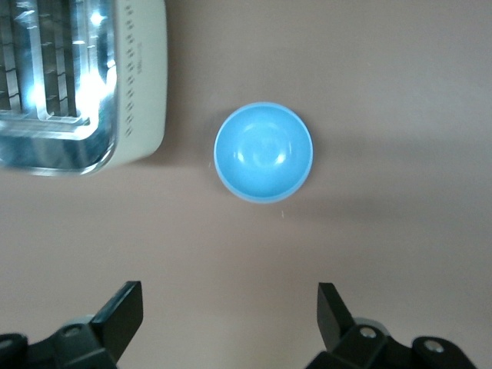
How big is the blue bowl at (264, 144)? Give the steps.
Actual size ≈ 14.0 cm
Opposite edges: (263, 102), (263, 202)
Size in the image = 202 − 102 = 100 px
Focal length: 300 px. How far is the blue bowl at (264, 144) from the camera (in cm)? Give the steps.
Distance from the camera = focal length × actual size ÷ size in the image = 300 × 14.0 ÷ 100 = 42.0 cm
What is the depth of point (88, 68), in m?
0.27
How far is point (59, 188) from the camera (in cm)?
47.8
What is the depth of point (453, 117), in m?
0.43
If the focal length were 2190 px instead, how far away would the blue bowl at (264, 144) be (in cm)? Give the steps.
Distance from the camera = focal length × actual size ÷ size in the image = 2190 × 14.0 ÷ 100 = 306.6 cm
